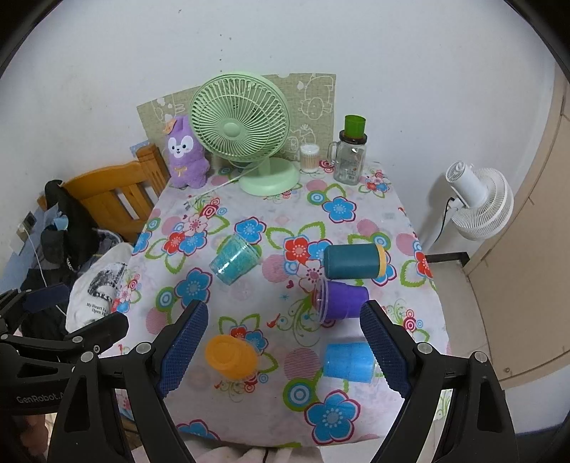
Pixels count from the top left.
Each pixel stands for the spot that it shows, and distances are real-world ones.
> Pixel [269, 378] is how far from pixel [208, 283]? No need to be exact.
~22 cm.
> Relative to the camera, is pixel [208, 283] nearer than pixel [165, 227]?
Yes.
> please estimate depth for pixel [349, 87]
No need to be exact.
~48 cm.
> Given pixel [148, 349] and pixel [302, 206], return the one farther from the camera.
Pixel [302, 206].
